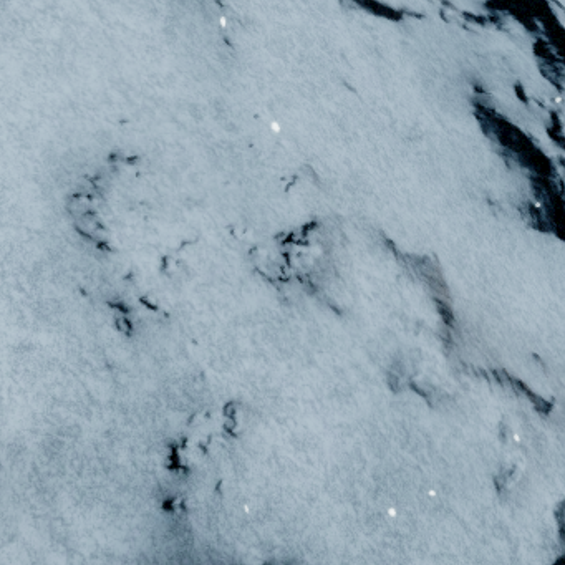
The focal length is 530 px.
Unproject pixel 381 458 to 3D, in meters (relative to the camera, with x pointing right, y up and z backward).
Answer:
(0.64, -1.19, -3.92)

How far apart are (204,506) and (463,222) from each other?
3944 millimetres

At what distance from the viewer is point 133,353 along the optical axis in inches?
126

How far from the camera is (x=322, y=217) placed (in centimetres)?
445

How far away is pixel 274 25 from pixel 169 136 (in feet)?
6.61

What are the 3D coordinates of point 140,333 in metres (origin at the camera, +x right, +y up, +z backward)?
(-0.91, -0.32, -3.25)

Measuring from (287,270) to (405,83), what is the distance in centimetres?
317

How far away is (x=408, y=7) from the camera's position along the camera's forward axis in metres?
6.54

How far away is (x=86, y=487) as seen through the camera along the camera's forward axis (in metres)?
2.84

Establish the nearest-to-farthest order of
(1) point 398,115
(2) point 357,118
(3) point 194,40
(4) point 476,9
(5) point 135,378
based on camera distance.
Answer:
(5) point 135,378 → (3) point 194,40 → (2) point 357,118 → (1) point 398,115 → (4) point 476,9

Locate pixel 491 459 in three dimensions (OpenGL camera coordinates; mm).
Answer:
(1519, -1317, -4451)

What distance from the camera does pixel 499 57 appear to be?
23.3 feet

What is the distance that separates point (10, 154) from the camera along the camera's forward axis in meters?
3.17

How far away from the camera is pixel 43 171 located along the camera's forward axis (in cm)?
326

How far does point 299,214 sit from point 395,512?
2208mm

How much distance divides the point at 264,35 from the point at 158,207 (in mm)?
2426

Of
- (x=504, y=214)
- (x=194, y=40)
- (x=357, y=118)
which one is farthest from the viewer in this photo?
(x=504, y=214)

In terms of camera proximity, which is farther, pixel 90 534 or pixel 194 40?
pixel 194 40

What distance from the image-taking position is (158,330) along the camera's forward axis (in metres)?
3.32

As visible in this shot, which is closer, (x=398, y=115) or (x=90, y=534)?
(x=90, y=534)

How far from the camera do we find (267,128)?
15.0ft

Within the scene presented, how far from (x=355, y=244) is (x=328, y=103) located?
5.13 ft

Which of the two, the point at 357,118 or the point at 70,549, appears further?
the point at 357,118
